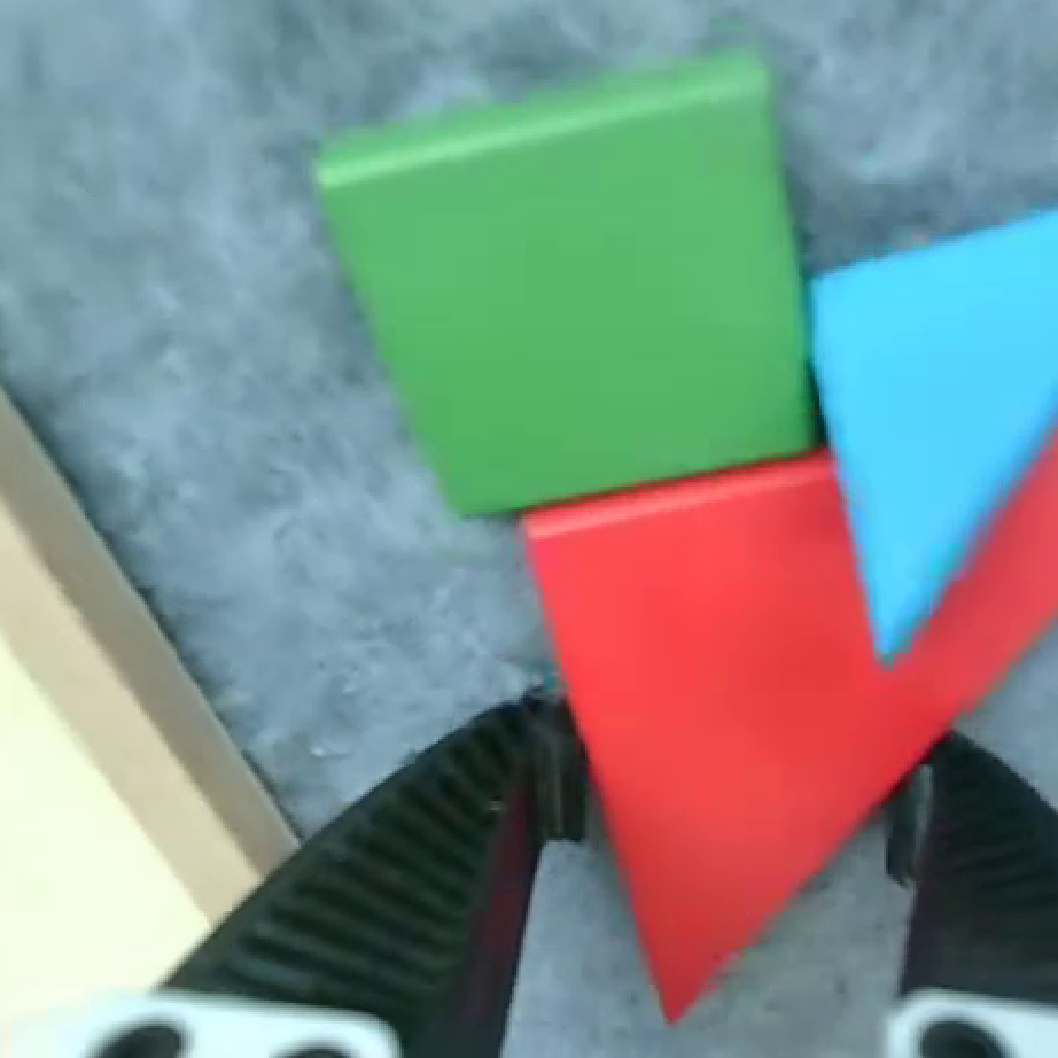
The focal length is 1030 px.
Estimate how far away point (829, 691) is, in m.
0.107
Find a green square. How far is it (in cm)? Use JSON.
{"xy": [581, 276], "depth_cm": 8.8}
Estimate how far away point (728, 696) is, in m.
0.107
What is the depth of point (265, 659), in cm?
11.6
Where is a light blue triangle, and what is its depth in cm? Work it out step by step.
Location: (983, 395)
Endpoints: (828, 271), (1053, 426)
Size in the image = sqrt((1053 - 828)^2 + (426 - 271)^2) = 273 px
True size: about 2.4 cm
Depth = focal length * true size / size in the image = 1030 * 2.4 / 273 = 9.1 cm
